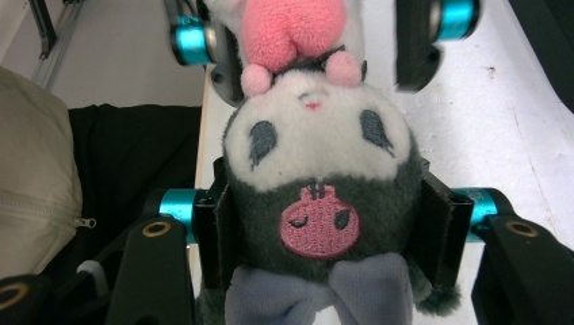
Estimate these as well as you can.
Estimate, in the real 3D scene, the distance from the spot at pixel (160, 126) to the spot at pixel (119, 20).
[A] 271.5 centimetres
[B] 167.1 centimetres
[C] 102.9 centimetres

[C]

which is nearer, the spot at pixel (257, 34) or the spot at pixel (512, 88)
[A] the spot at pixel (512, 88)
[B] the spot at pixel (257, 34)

[B]

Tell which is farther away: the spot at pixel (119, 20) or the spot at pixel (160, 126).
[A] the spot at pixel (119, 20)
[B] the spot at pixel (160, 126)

[A]

